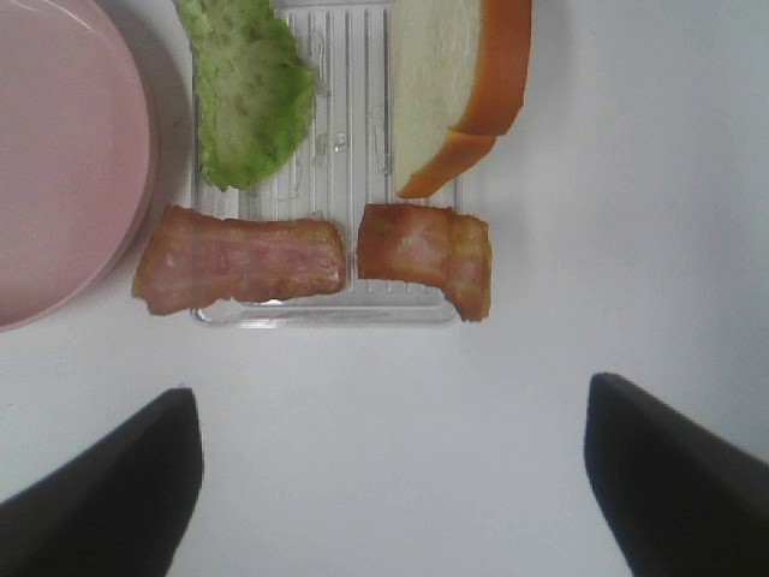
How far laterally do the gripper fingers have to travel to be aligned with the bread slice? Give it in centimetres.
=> right 3.0 cm
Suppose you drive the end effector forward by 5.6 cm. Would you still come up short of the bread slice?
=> yes
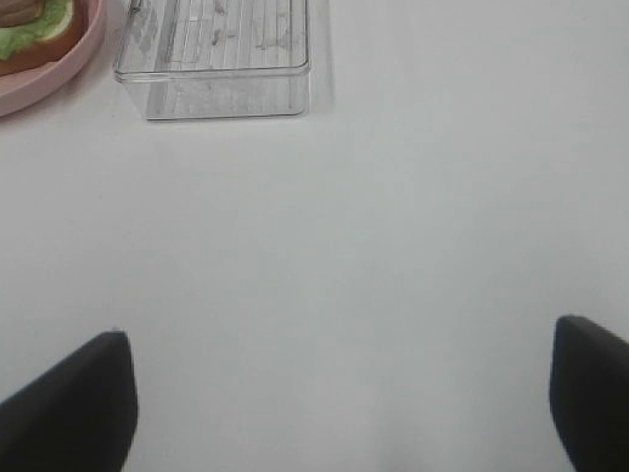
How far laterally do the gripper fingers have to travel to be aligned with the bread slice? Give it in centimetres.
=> left 21.3 cm
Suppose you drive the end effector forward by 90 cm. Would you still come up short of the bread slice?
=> no
